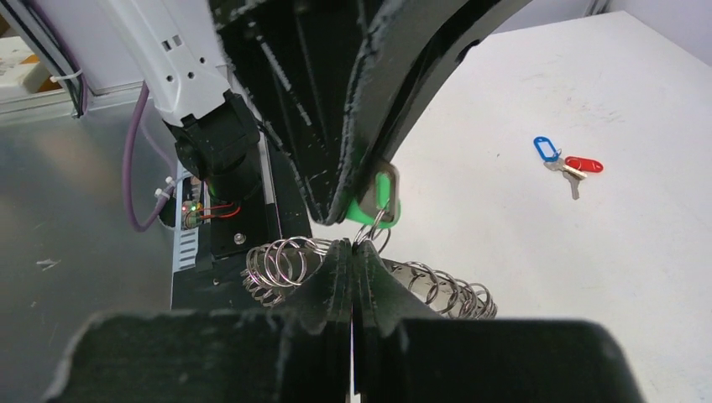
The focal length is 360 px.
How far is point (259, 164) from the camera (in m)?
0.506
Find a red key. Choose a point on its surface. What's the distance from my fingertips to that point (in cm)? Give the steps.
Where the fingertips would meet: pixel (353, 248), depth ~ 14.9 cm
Red key: pixel (589, 165), depth ~ 47.6 cm
Forward = object depth - fingertip depth = 47.6 - 14.9 = 32.7 cm
Right of the fingertips ~ 31.0 cm
Down from the fingertips ~ -6.9 cm
Straight-line distance = sqrt(forward**2 + right**2 + down**2) = sqrt(32.7**2 + 31.0**2 + (-6.9)**2) = 45.6 cm
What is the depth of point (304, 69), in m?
0.113
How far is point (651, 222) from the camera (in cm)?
42.4
